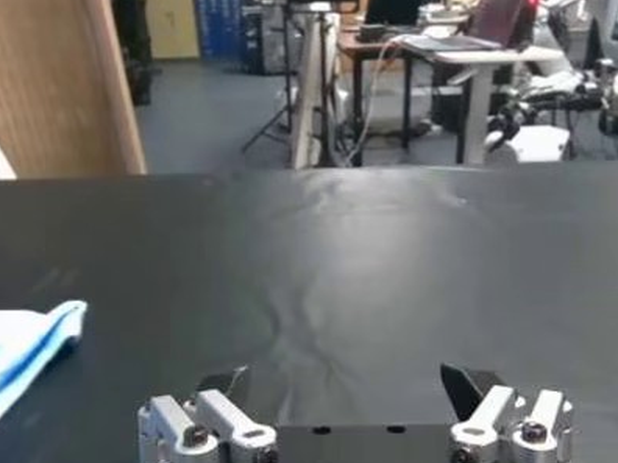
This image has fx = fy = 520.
What depth does the camera see pixel (105, 155) at? Give it in meters. Digits only. 2.03
Is pixel (217, 106) nearer than 7.8 metres to the camera or not? yes
What distance is pixel (283, 231) from the camera at? Give it in meters. Digits only. 0.48
Pixel (91, 128) or pixel (603, 52): which one is farther away from the camera? pixel (91, 128)
Compare the depth of pixel (127, 268) and pixel (423, 81). Which is farther? pixel (423, 81)
